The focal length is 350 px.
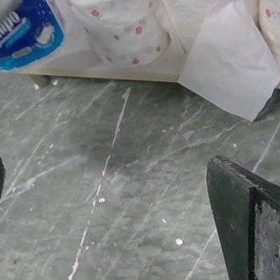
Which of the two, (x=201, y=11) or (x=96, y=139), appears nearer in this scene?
(x=201, y=11)

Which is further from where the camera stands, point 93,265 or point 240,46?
point 93,265

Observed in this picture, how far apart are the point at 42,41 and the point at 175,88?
19.5 centimetres

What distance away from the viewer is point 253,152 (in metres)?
0.411

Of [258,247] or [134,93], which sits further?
[134,93]

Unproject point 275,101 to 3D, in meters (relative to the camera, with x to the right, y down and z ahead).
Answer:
(0.165, -0.048, 0.433)

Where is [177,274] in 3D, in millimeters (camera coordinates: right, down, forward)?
(38, 140, 374)

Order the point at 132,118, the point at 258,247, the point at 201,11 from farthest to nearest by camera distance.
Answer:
the point at 132,118 → the point at 201,11 → the point at 258,247

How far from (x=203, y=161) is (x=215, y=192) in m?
0.288

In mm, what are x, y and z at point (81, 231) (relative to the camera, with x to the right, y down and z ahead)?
(-72, 113, 432)

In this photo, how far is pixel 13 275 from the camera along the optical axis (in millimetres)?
433

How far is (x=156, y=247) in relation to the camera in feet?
1.292

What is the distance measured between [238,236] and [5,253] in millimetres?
412

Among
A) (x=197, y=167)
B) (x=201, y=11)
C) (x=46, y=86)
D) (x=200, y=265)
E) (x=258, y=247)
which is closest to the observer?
(x=258, y=247)

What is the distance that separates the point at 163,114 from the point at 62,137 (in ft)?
0.507

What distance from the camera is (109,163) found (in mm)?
468

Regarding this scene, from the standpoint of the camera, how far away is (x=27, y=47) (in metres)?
0.398

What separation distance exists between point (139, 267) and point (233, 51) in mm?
252

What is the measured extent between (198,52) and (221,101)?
69 millimetres

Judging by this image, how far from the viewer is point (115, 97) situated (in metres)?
0.520

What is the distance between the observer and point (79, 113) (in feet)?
1.734

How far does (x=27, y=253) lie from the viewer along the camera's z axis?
441 mm
